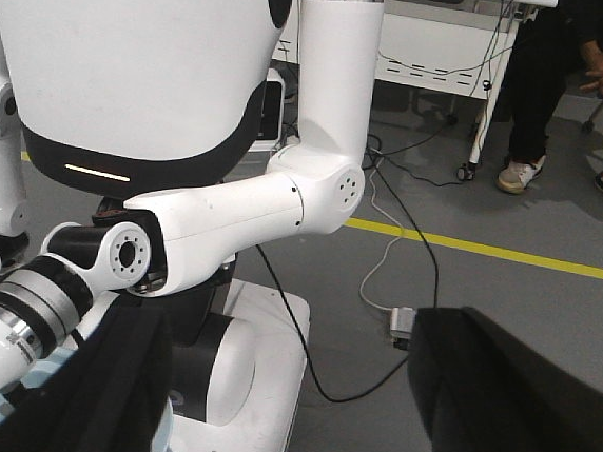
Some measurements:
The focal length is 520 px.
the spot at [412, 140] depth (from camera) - 2.533 m
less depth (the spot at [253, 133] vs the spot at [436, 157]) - The spot at [253, 133]
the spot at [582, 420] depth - 0.078 m
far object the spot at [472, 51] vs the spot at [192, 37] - The spot at [472, 51]
